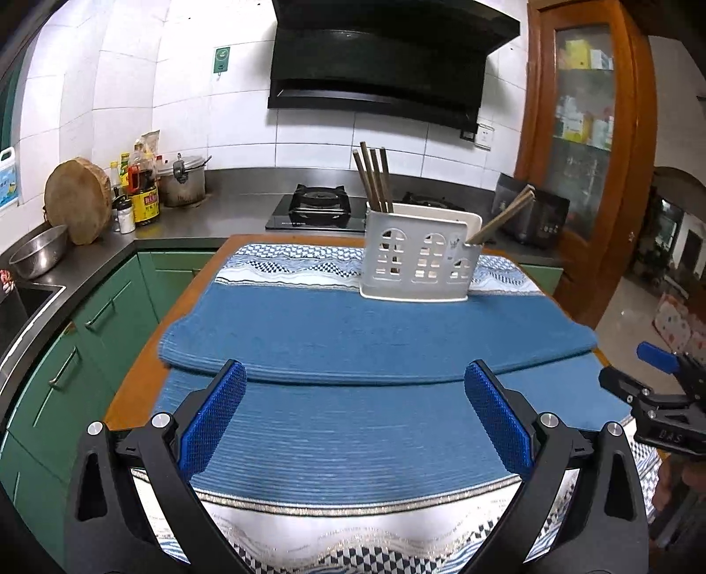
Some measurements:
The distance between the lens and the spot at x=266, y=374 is 10.9 inches.
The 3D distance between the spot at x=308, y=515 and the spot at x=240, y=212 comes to 35.1 inches.
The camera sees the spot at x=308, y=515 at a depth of 6.4 inches.
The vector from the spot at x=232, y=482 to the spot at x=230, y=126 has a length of 48.4 inches.
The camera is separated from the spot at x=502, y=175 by 36.3 inches.
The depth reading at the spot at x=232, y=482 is 6.9 inches.
